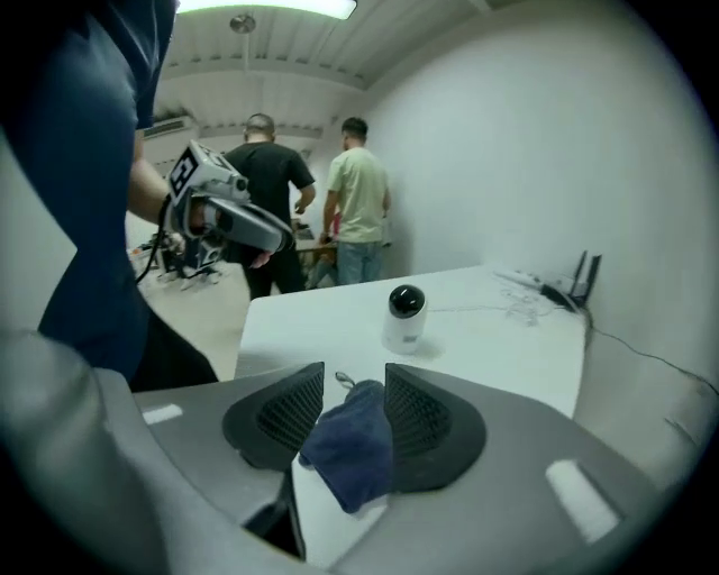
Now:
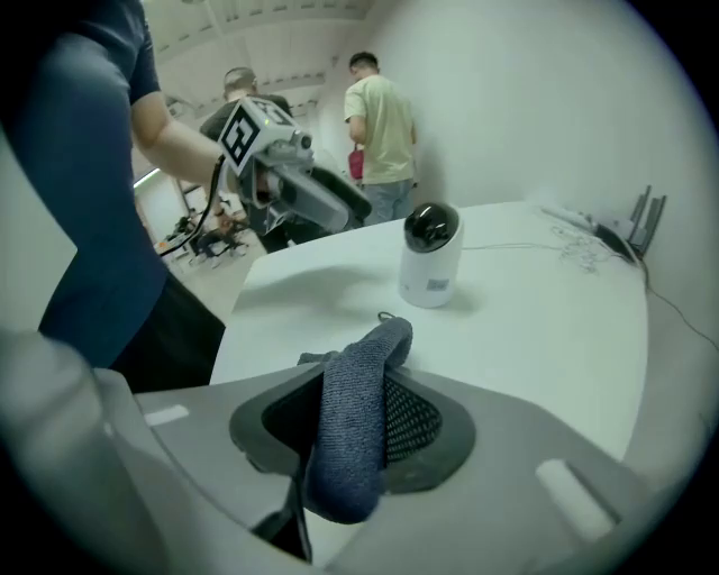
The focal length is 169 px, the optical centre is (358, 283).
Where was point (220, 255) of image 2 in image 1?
[191, 278]
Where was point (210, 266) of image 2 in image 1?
[179, 287]
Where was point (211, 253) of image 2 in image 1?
[182, 274]
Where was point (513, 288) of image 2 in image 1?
[463, 340]
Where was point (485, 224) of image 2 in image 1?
[446, 288]
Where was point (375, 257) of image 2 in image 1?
[361, 314]
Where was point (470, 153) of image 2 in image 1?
[439, 222]
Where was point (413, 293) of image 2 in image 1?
[393, 344]
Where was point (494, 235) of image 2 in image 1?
[452, 298]
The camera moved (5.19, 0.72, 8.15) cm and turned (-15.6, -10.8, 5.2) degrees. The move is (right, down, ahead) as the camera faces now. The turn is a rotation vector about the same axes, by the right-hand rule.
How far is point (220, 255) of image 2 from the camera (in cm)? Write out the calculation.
Match in image 1: (191, 278)
Lens distortion: too large to triangulate
Estimated depth ≈ 265.6 cm
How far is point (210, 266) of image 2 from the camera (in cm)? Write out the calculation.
Match in image 1: (179, 287)
Lens distortion: too large to triangulate
Estimated depth ≈ 249.9 cm
